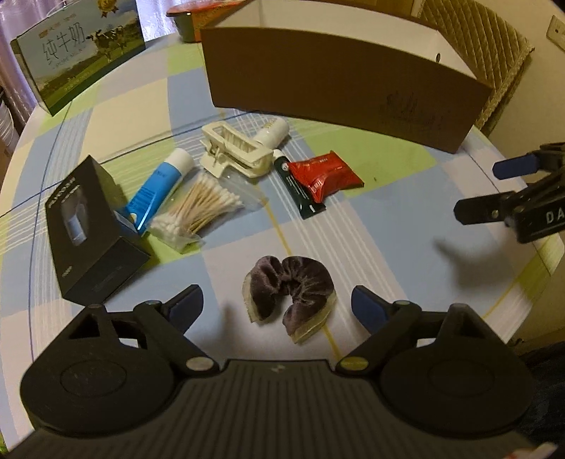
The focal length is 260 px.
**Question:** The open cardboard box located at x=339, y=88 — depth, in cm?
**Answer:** 26.5

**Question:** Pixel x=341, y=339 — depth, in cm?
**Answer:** 18.5

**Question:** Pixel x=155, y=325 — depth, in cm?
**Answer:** 7.8

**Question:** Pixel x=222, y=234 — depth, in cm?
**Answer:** 23.2

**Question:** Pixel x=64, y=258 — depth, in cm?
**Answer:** 16.6

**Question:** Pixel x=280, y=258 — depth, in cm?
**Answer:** 22.1

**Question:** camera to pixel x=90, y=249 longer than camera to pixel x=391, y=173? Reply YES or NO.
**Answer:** NO

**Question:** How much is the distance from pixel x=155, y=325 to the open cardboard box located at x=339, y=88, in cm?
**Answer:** 28.8

